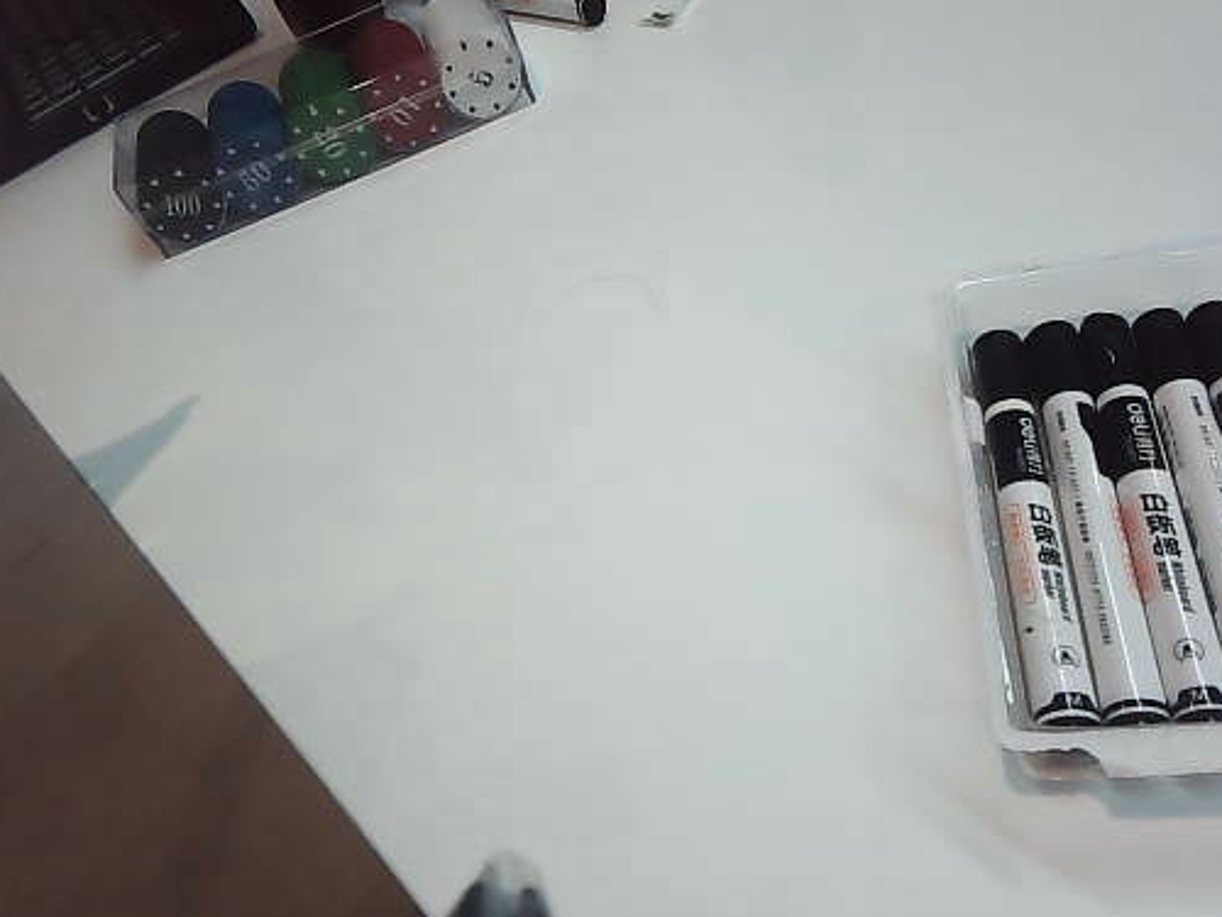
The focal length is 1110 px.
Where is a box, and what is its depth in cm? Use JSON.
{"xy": [245, 143], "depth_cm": 53.2}
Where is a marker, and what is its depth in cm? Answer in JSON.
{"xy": [1061, 698], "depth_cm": 27.8}
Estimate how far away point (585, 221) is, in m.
0.484
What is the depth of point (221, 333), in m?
0.505
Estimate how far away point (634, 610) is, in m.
0.350
